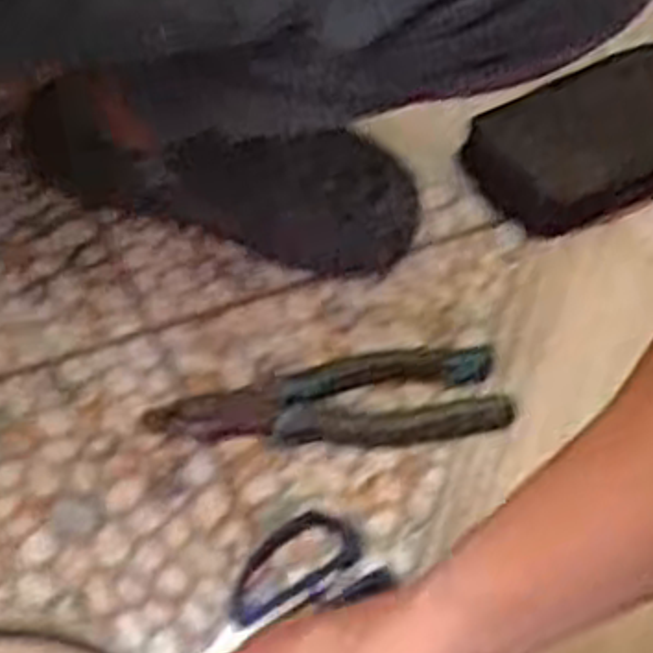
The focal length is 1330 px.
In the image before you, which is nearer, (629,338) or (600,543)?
(600,543)

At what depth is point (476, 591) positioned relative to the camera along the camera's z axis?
0.49 meters

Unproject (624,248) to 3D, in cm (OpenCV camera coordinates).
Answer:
(18.7, -4.9, 83.6)

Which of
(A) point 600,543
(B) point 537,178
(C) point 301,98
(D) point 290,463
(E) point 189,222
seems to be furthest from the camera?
(B) point 537,178

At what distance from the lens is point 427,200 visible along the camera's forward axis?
84.9cm

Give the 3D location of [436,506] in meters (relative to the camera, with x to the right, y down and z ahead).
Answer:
(0.058, 0.095, 0.709)

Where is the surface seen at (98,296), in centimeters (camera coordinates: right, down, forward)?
(-13.3, -1.8, 77.6)

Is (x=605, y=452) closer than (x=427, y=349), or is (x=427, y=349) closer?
(x=605, y=452)

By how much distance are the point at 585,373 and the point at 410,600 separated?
0.29 m

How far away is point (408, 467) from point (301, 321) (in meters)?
0.11

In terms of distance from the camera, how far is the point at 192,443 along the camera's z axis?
0.71m

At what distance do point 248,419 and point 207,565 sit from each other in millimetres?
87

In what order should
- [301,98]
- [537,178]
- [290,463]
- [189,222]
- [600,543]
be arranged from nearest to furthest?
1. [600,543]
2. [301,98]
3. [290,463]
4. [189,222]
5. [537,178]

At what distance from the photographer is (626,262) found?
0.82 m

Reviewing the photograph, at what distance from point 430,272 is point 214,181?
148 mm

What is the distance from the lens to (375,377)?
0.75m

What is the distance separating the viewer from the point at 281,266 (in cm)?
80.2

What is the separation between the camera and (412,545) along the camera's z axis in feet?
2.28

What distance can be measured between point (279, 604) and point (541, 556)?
0.21 meters

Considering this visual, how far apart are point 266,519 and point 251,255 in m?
0.18

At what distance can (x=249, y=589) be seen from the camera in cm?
66.1

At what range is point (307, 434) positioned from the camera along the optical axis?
0.72 m

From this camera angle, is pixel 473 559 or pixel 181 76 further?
pixel 181 76
